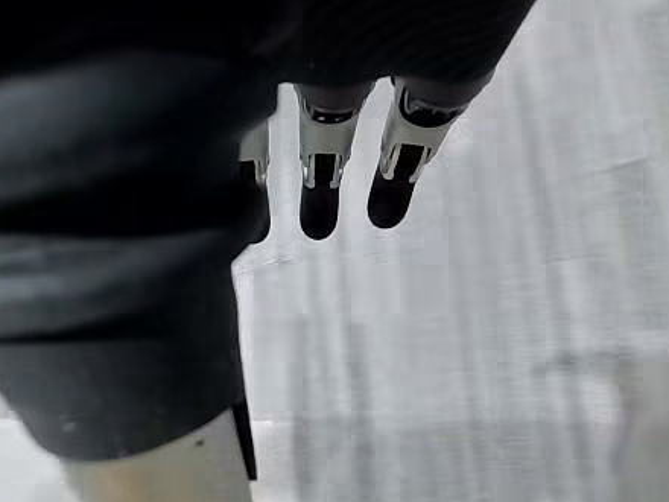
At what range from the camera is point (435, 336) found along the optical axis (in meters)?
0.570

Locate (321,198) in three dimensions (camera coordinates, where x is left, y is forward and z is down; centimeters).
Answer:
(0.5, 17.1, -1.9)

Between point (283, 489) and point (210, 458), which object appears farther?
point (283, 489)

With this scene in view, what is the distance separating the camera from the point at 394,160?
0.484ft

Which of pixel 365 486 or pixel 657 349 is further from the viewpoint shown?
pixel 365 486

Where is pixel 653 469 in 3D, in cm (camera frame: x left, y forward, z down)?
(-28.9, 42.7, 20.0)

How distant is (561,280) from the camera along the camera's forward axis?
51.7 cm

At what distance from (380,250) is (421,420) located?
230 mm

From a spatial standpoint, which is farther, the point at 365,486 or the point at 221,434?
the point at 365,486

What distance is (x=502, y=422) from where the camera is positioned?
1.656 feet

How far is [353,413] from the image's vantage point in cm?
59.9

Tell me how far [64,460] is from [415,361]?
1.784 feet

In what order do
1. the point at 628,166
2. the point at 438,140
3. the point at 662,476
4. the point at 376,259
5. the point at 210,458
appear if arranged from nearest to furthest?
the point at 210,458 < the point at 438,140 < the point at 662,476 < the point at 628,166 < the point at 376,259

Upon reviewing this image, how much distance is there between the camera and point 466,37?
7.6 cm

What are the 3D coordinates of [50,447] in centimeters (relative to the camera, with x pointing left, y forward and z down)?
(4.0, 5.9, 2.8)

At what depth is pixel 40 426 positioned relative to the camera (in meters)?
0.057

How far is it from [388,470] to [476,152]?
0.408m

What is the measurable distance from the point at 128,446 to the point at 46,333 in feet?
0.070

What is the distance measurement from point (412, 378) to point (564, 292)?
0.192 meters

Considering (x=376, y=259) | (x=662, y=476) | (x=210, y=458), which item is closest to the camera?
(x=210, y=458)

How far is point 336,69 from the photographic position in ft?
0.242

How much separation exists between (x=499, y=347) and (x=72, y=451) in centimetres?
52.5

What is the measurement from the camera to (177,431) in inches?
2.51
